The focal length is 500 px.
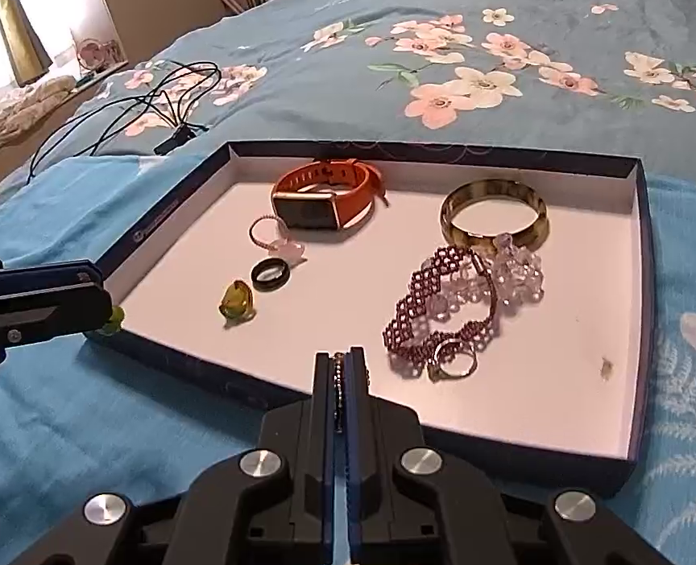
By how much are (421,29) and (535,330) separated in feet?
2.14

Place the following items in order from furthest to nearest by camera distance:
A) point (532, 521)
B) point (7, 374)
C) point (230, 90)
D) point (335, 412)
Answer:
point (230, 90) → point (7, 374) → point (335, 412) → point (532, 521)

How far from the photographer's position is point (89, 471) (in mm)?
206

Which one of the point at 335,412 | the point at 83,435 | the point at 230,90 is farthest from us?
the point at 230,90

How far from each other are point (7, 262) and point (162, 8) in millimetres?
2553

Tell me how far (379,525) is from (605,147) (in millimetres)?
460

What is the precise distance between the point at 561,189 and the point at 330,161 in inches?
6.15

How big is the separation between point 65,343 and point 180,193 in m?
0.13

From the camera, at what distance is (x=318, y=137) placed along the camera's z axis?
0.55m

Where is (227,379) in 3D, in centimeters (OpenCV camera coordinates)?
(-5.1, 4.2, 20.6)

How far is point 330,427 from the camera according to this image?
0.10 m

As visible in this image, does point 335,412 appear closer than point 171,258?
Yes

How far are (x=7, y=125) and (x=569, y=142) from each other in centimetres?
223.6

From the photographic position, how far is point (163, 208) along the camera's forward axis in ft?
1.06

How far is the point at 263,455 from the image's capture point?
0.269 ft

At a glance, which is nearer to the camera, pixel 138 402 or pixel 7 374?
pixel 138 402

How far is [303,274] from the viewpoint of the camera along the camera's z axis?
28.0 cm

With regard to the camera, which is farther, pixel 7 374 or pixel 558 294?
pixel 7 374

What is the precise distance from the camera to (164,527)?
72mm

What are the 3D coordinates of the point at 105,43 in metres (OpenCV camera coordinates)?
(-1.302, -1.265, 2.194)

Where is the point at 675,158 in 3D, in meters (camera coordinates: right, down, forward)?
(0.324, -0.116, 0.399)

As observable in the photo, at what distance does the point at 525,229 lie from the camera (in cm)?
25.1

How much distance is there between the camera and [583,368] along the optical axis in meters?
0.19
